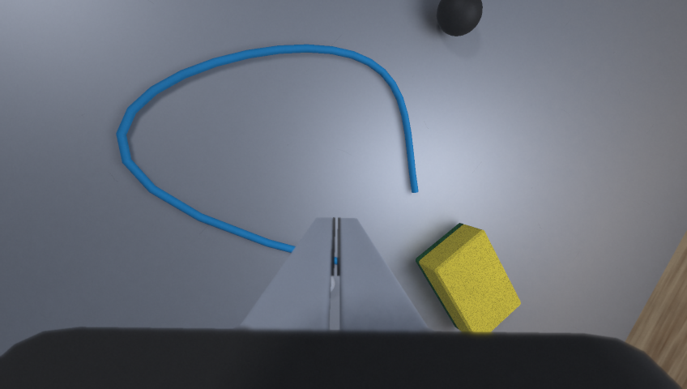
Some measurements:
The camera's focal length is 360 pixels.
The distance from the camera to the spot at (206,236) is 297mm.
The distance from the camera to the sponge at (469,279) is 347mm.
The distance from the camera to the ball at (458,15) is 311mm.
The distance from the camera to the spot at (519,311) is 425mm.
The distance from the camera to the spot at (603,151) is 439mm.
